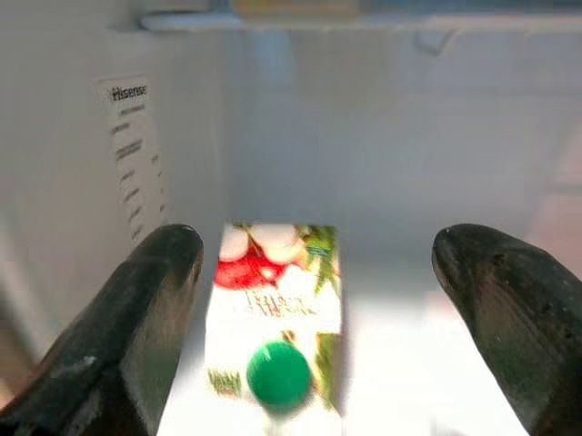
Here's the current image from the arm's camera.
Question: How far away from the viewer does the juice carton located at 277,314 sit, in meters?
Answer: 0.164

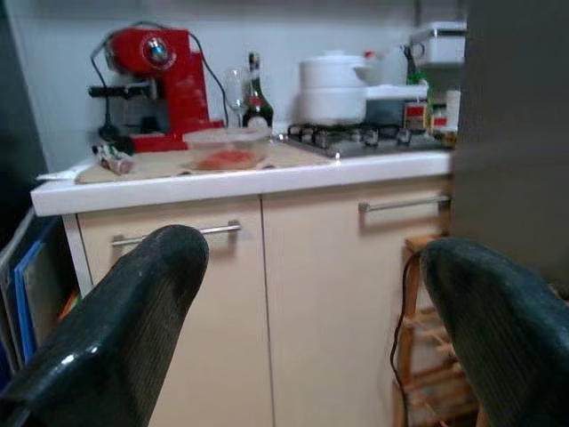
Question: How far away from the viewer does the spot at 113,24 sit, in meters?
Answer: 0.931

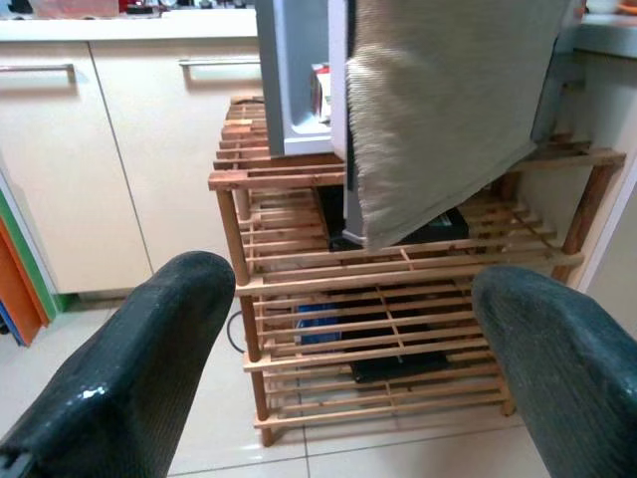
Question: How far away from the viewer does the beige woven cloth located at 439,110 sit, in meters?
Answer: 0.358

